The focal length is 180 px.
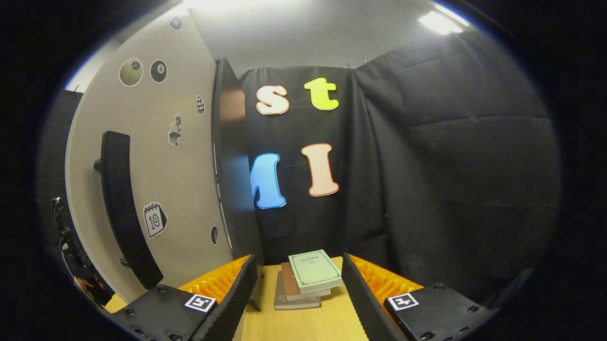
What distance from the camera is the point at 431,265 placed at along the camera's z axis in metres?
0.484

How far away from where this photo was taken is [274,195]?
801mm

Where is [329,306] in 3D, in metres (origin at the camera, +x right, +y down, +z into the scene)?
(0.090, 0.492, 0.395)

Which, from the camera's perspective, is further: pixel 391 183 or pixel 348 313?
pixel 391 183

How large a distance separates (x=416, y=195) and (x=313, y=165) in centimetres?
50.8

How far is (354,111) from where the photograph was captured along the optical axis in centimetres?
88.6

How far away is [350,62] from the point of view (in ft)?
3.180

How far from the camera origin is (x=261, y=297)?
1.507ft

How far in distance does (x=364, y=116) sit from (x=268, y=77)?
0.600 m

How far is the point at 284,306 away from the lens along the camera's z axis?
399 millimetres

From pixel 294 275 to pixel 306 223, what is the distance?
319 mm

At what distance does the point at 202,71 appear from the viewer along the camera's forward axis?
282mm

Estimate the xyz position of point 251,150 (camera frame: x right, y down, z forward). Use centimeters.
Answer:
(-24.8, -11.1, 81.3)

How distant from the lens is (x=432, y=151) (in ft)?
1.796

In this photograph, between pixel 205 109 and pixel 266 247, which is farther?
pixel 266 247

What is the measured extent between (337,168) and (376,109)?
406 millimetres

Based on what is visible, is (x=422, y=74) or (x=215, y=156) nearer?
(x=215, y=156)
